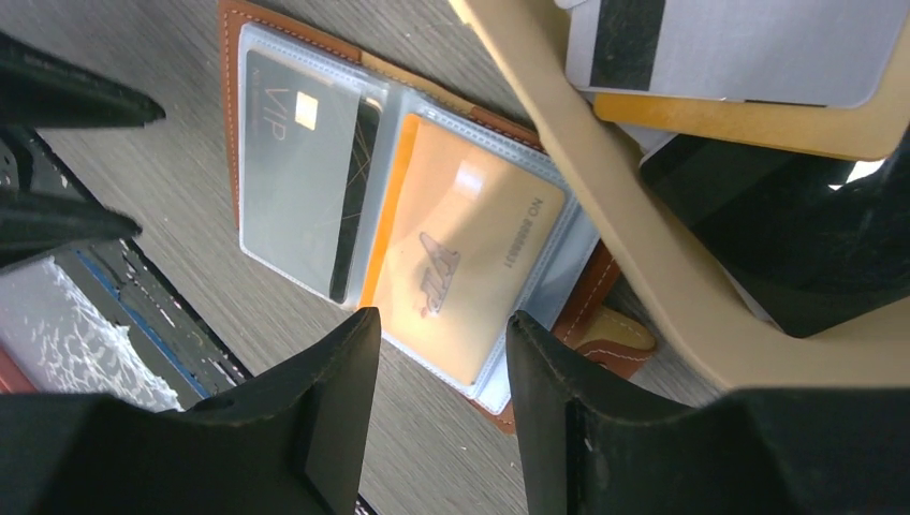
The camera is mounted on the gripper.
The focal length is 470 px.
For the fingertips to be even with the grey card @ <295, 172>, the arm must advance 5.0 cm.
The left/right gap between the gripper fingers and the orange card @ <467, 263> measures 0.9 cm right.
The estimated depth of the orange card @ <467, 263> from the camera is 14.7 cm.
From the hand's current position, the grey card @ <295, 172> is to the left.
